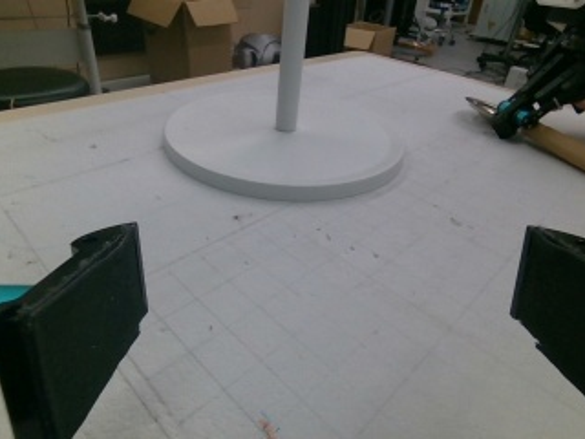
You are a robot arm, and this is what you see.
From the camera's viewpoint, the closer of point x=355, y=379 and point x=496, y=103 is point x=355, y=379.
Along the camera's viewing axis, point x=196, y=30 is 203.4 centimeters out.
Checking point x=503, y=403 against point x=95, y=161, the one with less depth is point x=503, y=403.
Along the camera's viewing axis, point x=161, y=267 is 21.2 centimeters out.
